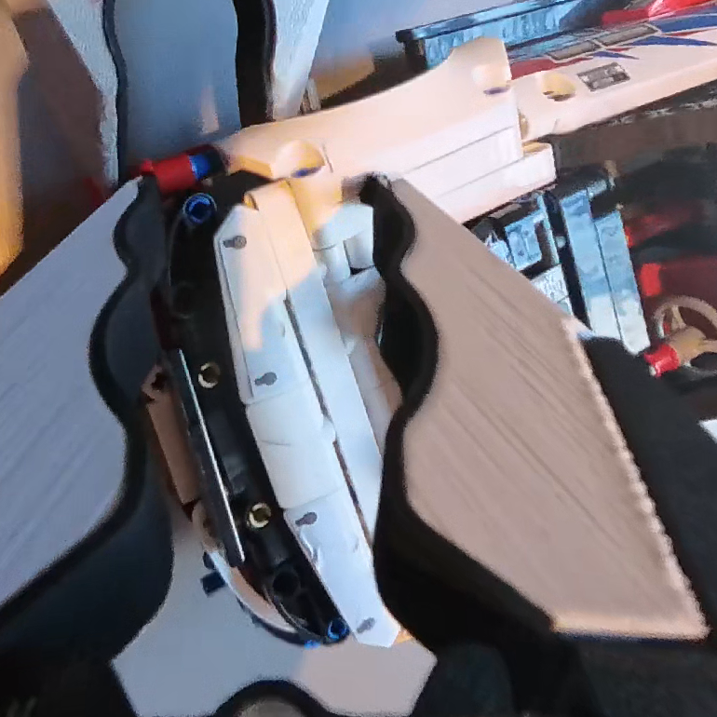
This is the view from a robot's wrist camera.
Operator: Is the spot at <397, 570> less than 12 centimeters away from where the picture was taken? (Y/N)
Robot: Y
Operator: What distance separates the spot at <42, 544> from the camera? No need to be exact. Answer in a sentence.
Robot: It's 7 centimeters away.
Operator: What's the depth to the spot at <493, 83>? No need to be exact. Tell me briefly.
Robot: 16 centimeters or so.
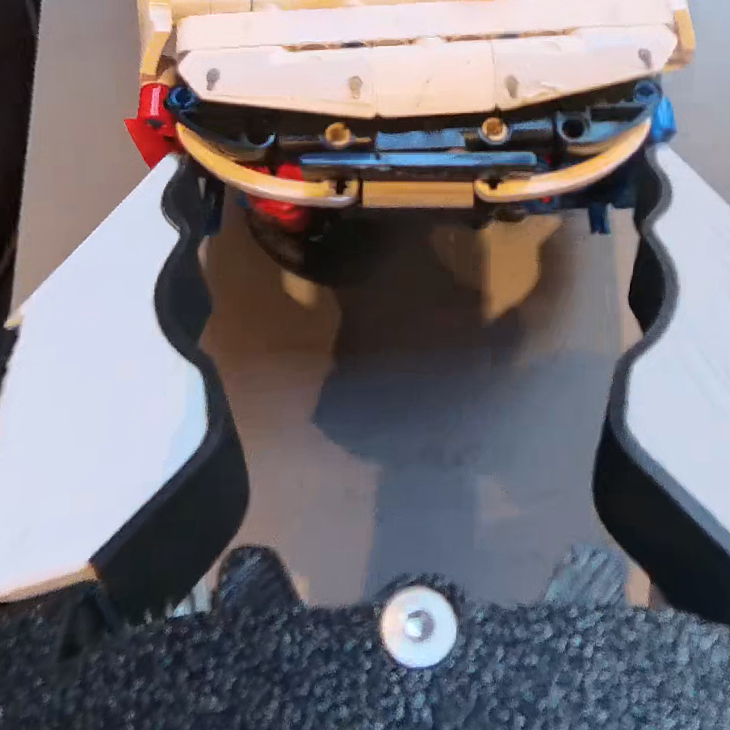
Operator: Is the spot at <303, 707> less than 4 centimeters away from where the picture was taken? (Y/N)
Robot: N
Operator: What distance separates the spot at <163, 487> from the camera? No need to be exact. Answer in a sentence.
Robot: It's 7 centimeters away.
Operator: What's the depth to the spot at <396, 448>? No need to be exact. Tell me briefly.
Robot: 18 centimeters or so.
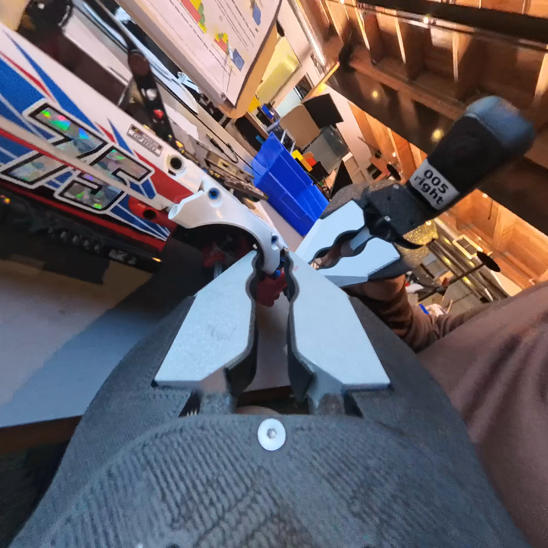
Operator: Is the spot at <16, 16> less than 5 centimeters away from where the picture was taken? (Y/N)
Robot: N
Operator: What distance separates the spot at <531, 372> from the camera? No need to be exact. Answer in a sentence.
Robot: It's 19 centimeters away.
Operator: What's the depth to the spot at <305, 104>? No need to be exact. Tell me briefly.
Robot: 175 centimeters or so.
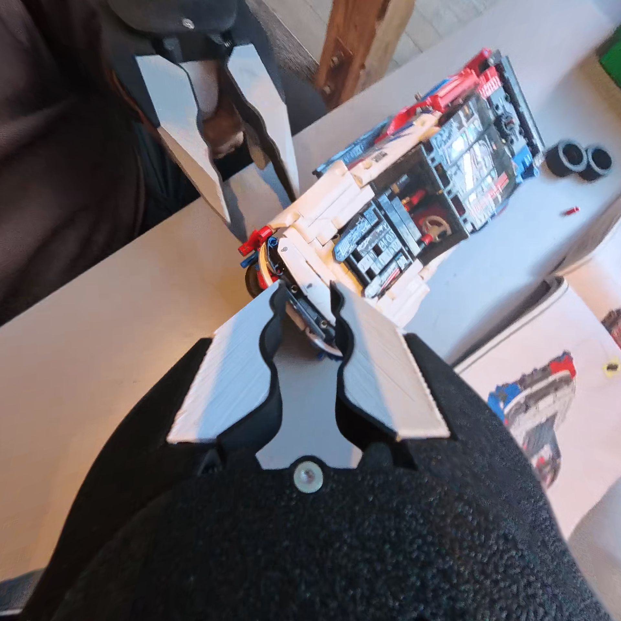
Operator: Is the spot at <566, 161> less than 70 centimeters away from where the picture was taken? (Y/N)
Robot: Y
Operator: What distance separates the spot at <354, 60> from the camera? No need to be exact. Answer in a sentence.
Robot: It's 88 centimeters away.
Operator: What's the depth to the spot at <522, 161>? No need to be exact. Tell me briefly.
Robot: 24 centimeters or so.
